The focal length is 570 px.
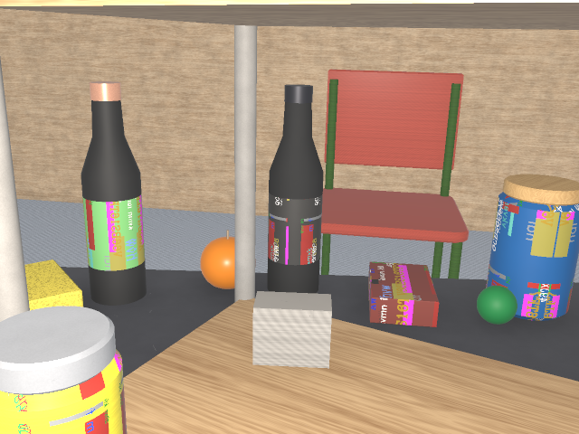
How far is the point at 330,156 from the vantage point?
1893 millimetres

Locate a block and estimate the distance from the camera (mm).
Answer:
(291,329), 480 mm

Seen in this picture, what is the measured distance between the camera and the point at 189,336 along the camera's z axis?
1.754 ft

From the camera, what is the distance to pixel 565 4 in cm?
18.7

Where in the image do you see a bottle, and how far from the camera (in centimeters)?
(295,200), 60.9 centimeters

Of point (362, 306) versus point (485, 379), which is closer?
point (485, 379)

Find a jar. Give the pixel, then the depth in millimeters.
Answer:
[536, 243], 576 millimeters

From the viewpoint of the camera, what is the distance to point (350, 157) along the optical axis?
6.223ft

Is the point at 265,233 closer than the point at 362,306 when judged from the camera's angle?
No

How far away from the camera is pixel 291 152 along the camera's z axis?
60.4 centimetres

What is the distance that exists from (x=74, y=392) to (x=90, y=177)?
1.198 ft

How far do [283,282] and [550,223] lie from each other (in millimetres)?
282

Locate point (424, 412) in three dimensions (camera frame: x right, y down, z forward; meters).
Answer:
(0.102, 0.148, 0.433)

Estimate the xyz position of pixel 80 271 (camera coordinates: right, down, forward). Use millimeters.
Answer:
(-256, 67, 700)

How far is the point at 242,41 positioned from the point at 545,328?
0.42 m

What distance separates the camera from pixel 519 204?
1.903ft

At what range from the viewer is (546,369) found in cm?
51.3

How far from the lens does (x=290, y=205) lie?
611 mm

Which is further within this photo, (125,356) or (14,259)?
(125,356)

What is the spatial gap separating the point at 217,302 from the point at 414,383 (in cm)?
24.4
